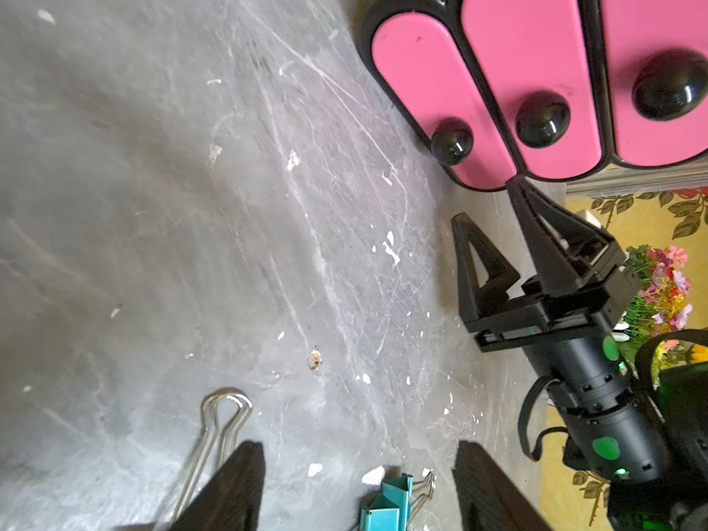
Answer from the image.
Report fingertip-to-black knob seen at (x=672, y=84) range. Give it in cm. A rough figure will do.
Around 22 cm.
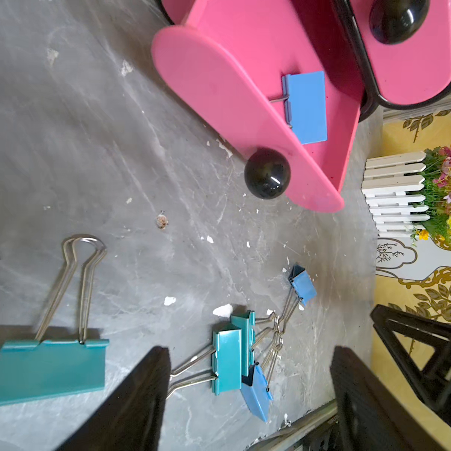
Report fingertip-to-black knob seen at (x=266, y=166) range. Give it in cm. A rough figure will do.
Around 10 cm.
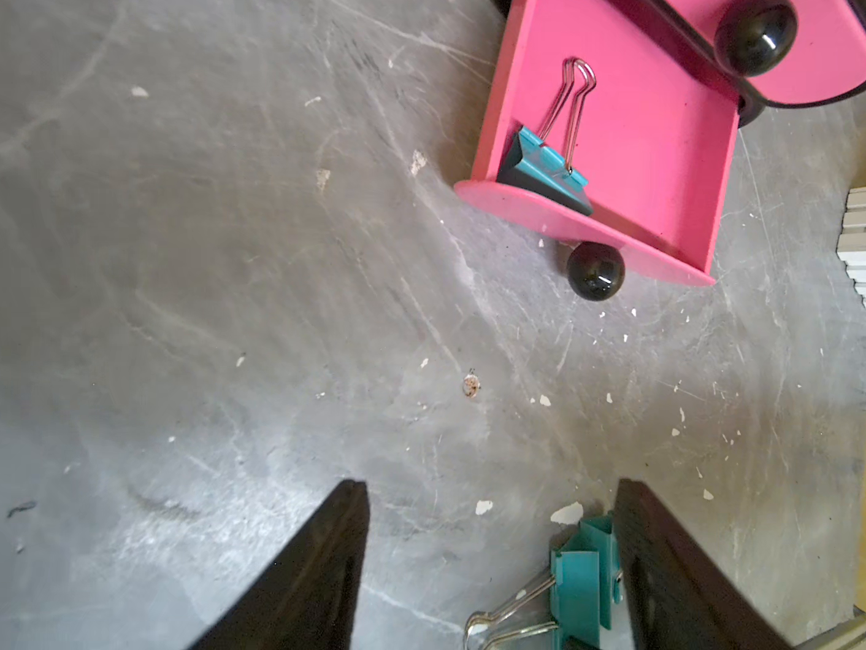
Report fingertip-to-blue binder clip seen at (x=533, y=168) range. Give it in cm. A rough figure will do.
Around 14 cm.
